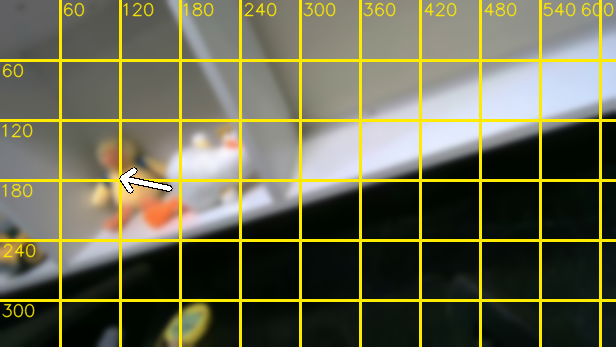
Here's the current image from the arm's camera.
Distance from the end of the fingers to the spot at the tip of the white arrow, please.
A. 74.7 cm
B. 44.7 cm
B.
